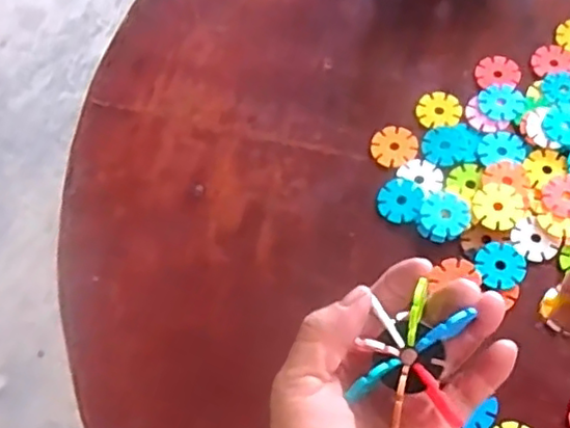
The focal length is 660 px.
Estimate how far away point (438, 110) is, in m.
0.469
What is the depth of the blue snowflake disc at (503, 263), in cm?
41.3
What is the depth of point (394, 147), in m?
0.456
